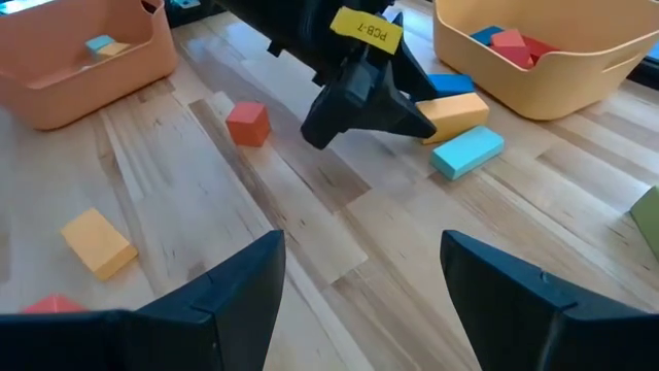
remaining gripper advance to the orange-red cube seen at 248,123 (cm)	21.4
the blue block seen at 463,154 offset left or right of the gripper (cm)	right 9.8
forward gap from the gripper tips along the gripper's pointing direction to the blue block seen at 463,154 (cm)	18.2
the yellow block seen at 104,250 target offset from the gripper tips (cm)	left 18.1, down 7.4, forward 11.5
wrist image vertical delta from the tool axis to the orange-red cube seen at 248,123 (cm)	up 0.2
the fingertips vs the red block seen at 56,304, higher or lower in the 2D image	higher
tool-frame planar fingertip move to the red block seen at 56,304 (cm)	left 18.2, down 8.3
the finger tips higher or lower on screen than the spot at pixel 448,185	lower
